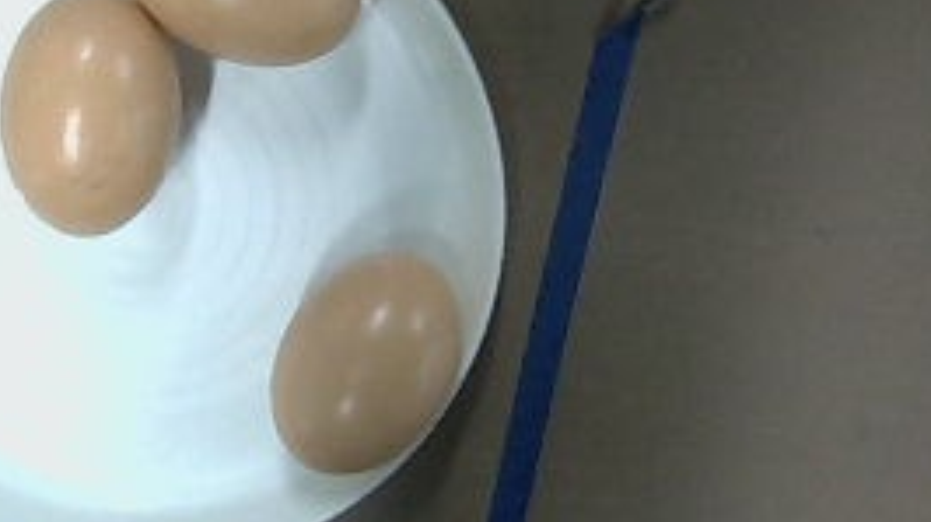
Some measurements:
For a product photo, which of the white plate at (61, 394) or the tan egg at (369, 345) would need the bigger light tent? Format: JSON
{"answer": "the white plate"}
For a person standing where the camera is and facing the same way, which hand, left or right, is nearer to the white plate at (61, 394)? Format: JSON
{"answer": "left"}
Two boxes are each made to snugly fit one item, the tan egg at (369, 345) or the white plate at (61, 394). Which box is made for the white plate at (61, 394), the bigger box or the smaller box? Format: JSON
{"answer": "the bigger box"}
